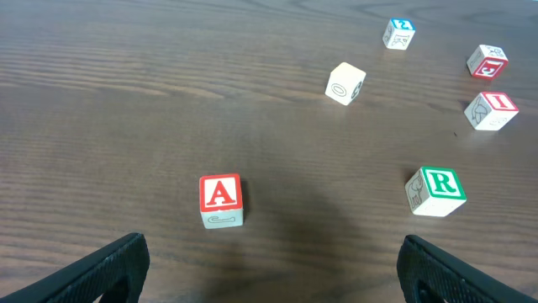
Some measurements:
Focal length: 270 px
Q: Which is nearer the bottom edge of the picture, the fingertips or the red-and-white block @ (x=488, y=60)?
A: The fingertips are closer to the bottom edge than the red-and-white block @ (x=488, y=60).
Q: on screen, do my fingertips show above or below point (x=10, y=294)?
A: The fingertips appear above point (x=10, y=294) in the 2D image.
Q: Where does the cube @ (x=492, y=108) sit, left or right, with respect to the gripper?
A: It's right for the cube @ (x=492, y=108).
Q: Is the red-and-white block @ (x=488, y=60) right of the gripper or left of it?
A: right
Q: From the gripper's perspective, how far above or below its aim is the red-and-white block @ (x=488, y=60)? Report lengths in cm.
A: 2.6cm up relative to the gripper axis.
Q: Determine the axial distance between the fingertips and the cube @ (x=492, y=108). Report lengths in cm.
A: 20.1cm more.
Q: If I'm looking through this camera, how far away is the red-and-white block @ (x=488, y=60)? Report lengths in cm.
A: Close to 34.7cm.
